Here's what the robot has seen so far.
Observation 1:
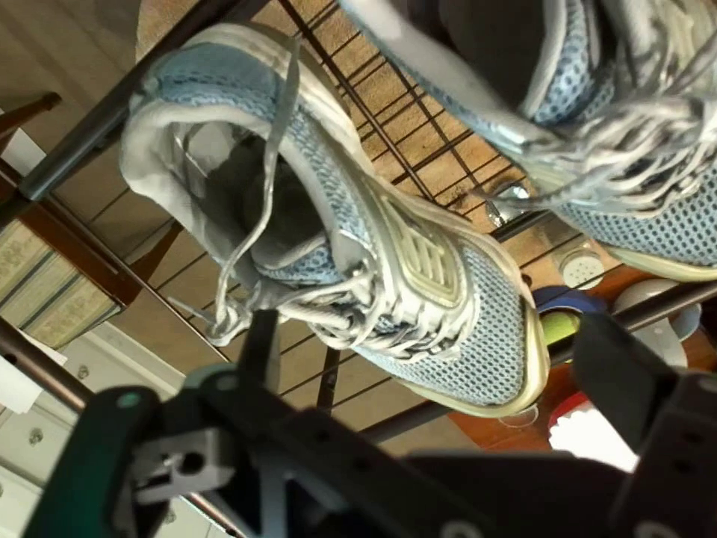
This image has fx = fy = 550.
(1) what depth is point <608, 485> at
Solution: Approximately 3.6 inches.
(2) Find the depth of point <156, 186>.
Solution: Approximately 8.5 inches.
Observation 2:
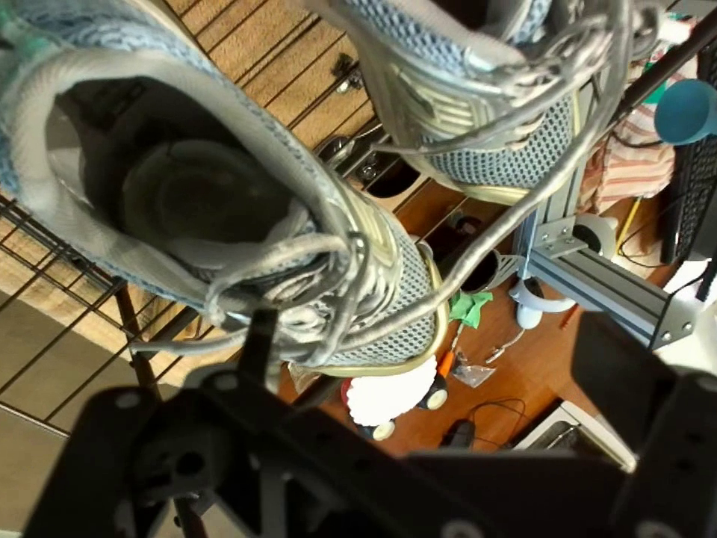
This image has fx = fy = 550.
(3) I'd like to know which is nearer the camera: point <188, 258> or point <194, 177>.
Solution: Point <188, 258>.
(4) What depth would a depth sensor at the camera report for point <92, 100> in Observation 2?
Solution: Approximately 7.4 inches.
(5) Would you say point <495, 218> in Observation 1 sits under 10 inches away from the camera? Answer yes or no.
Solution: No.
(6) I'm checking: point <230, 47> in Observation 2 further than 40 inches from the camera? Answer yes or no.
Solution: No.
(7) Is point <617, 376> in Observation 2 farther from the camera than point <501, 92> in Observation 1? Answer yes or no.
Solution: No.
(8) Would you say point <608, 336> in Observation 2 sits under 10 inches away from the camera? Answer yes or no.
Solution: Yes.
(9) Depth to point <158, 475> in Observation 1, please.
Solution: Approximately 4.3 inches.
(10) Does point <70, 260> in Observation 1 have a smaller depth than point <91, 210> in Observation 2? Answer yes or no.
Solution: No.
